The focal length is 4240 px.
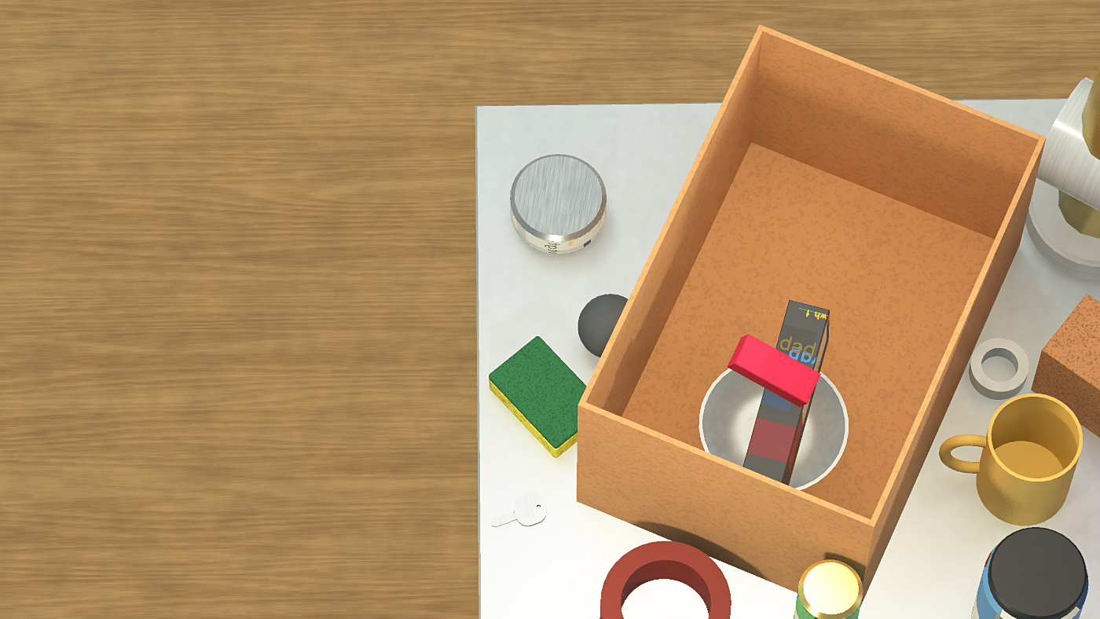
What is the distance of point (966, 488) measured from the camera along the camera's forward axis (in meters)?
3.650

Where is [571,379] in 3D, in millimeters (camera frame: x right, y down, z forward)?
(19, 61, 3658)

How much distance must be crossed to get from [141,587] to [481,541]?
817 mm

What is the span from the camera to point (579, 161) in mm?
3735

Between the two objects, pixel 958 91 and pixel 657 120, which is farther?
pixel 958 91

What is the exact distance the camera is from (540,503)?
11.942 ft

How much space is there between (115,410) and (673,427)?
95.1 cm

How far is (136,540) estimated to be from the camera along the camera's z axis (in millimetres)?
4379

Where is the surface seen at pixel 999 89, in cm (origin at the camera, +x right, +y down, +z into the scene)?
(48.6, -23.8, 458.5)

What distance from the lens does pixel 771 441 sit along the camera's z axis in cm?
353.0

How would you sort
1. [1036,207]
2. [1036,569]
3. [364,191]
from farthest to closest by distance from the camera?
[364,191] > [1036,207] > [1036,569]

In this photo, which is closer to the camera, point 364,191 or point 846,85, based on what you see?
point 846,85

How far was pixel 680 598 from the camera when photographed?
361.0 centimetres

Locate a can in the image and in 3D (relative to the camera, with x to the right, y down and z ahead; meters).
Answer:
[558, 203], at (0.007, -0.093, 3.718)

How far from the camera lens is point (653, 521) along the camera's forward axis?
3.608 meters

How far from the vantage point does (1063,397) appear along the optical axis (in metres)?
3.652

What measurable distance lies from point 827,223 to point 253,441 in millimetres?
901

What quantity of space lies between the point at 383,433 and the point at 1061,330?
1.025 m

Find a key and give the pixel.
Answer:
(525, 512)
